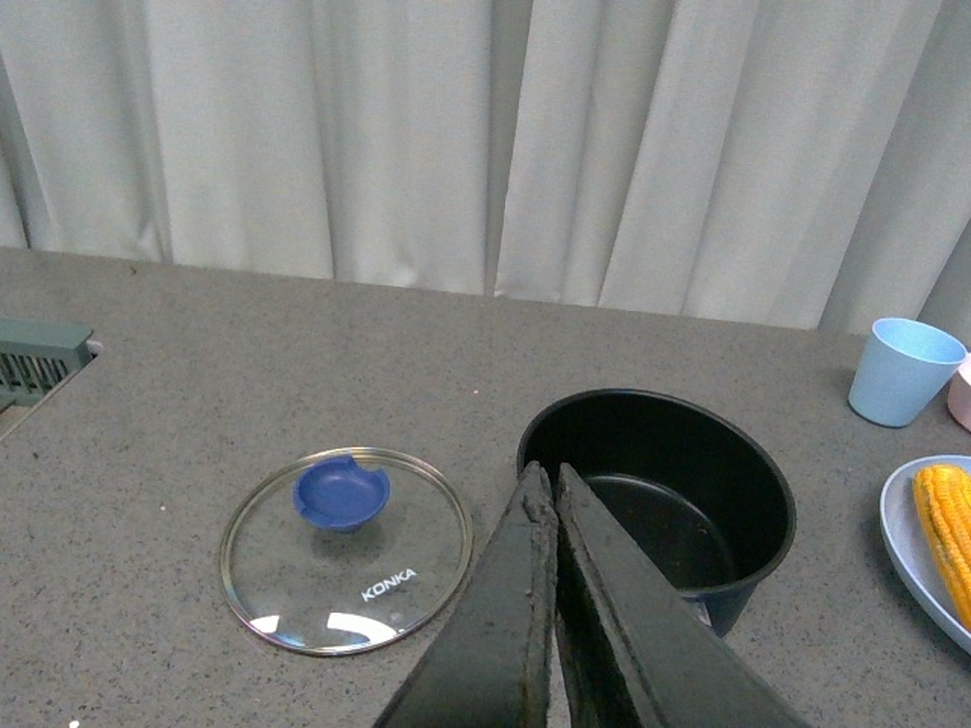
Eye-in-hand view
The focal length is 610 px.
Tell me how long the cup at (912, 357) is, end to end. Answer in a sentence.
Lengthwise, the cup at (912, 357) comes in at around 10.6cm.
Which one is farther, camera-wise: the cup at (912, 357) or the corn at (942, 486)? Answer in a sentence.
Between the cup at (912, 357) and the corn at (942, 486), the more distant from the lens is the cup.
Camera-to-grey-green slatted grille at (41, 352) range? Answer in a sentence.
The grey-green slatted grille at (41, 352) is at a depth of 59.3cm.
